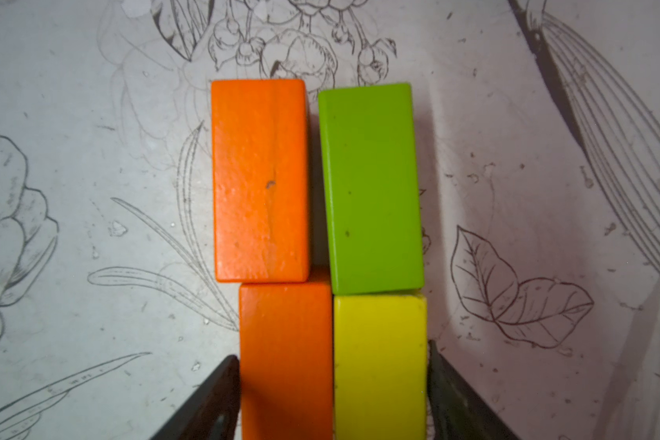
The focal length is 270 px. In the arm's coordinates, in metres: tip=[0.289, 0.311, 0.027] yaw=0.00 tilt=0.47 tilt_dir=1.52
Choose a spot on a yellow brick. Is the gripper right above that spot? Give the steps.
Yellow brick: at (380, 373)
Spot straight below the gripper: (333, 371)
Gap right in the picture ~ 0.015 m
Gap up in the picture ~ 0.005 m
Picture right, in the arm's axes = (cos(yaw), sin(yaw)) = (cos(0.00), sin(0.00)) = (1.000, 0.000)
Picture up, in the arm's axes = (-sin(yaw), cos(yaw)) = (0.000, 1.000)
Move = gap right * picture right + gap up * picture up = 0.015 * (1.000, 0.000) + 0.005 * (0.000, 1.000) = (0.015, 0.005) m
New position = tip + move = (0.289, 0.311) + (0.015, 0.005) = (0.304, 0.316) m
Length of the move = sqrt(0.015**2 + 0.005**2) = 0.016 m
Lined up (within 0.02 m)? 0.016 < 0.02, so yes
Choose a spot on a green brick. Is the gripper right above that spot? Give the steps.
Green brick: at (373, 189)
Spot straight below the gripper: (333, 371)
Gap right in the picture ~ 0.012 m
Gap up in the picture ~ 0.060 m
Picture right, in the arm's axes = (cos(yaw), sin(yaw)) = (cos(0.00), sin(0.00)) = (1.000, 0.000)
Picture up, in the arm's axes = (-sin(yaw), cos(yaw)) = (0.000, 1.000)
Move = gap right * picture right + gap up * picture up = 0.012 * (1.000, 0.000) + 0.060 * (0.000, 1.000) = (0.012, 0.060) m
New position = tip + move = (0.289, 0.311) + (0.012, 0.060) = (0.301, 0.371) m
Length of the move = sqrt(0.012**2 + 0.060**2) = 0.061 m
Lined up (within 0.02 m)? 0.061 >= 0.02, so no
